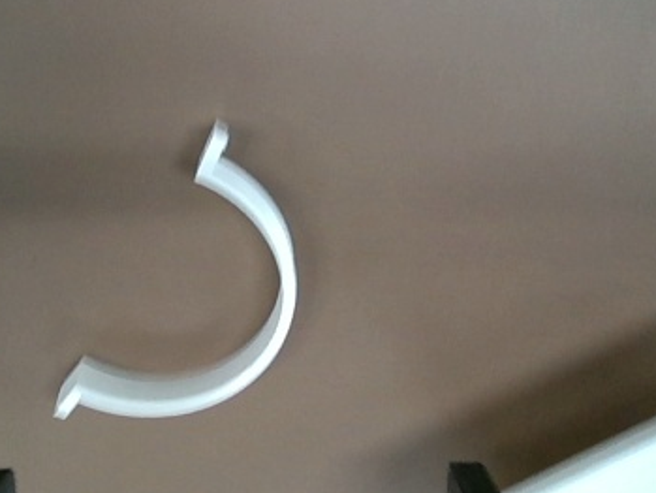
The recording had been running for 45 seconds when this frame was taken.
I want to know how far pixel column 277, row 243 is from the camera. Approximately 396 mm.
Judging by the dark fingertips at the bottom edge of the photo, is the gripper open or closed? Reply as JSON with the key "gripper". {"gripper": "open"}
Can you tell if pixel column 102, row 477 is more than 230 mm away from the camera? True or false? True.
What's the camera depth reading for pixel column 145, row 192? Approximately 390 mm.
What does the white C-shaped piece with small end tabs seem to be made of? Probably plastic
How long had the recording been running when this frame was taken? 45 seconds
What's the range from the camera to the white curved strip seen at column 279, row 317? Approximately 419 mm.
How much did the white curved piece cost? Can't tell from the photo
